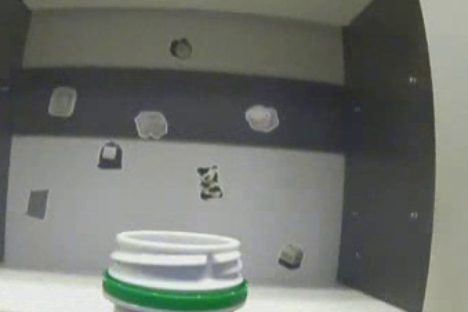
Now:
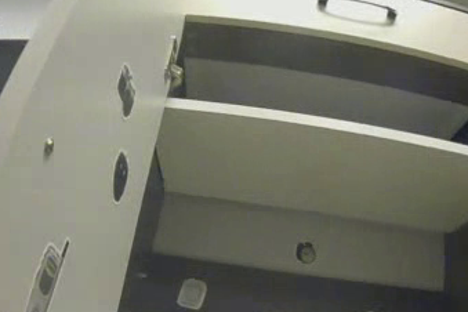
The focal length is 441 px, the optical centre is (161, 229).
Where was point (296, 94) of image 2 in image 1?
out of view
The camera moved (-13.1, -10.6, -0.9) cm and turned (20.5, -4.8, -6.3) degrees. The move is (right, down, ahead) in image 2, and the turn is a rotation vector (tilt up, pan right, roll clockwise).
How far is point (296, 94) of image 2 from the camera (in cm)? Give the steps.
In image 1: out of view, so can't triangulate
Estimated depth ≈ 64.5 cm
